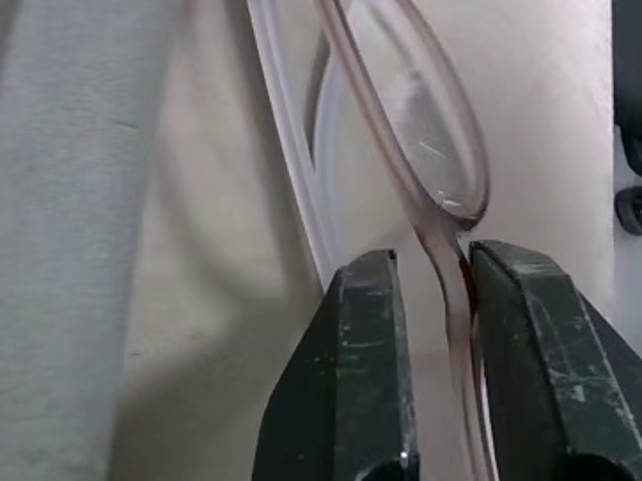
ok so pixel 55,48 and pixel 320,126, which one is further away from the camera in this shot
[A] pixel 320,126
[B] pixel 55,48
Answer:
A
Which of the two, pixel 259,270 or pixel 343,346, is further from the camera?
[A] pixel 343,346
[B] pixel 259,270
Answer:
B
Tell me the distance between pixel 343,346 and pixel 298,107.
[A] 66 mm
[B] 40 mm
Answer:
A
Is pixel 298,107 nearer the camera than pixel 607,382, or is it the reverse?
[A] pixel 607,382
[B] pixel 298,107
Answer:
A
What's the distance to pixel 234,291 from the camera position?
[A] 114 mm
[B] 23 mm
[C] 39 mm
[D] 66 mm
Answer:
A
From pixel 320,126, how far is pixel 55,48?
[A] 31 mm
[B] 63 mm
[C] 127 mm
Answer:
B
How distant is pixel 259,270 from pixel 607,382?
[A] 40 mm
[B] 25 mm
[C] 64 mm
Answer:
C
